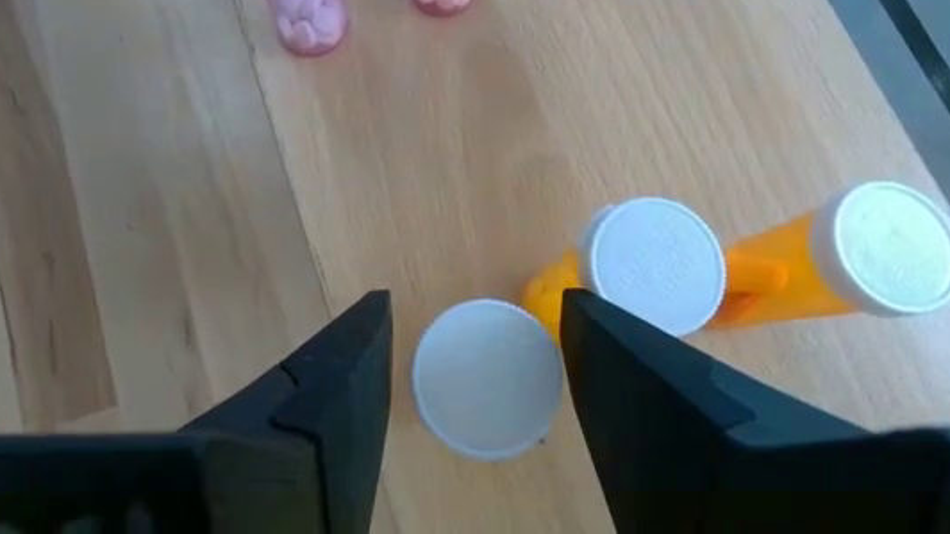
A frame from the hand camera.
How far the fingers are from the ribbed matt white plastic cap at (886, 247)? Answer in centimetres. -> 7.9 cm
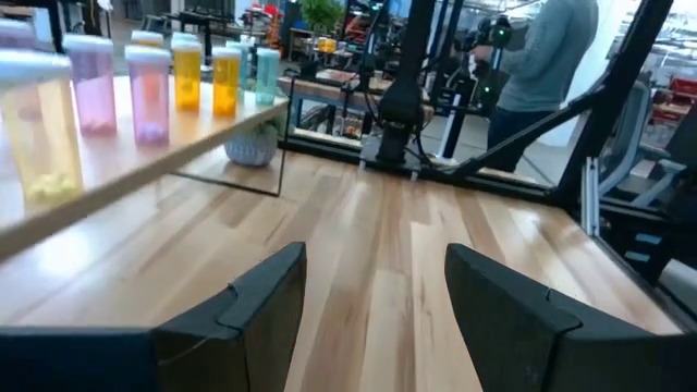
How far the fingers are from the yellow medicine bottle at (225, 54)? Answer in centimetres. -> 30.4 cm
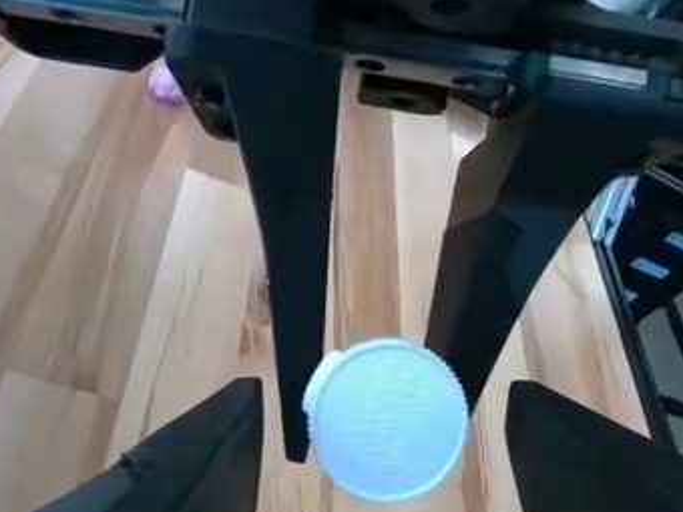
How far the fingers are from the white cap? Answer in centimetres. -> 0.8 cm
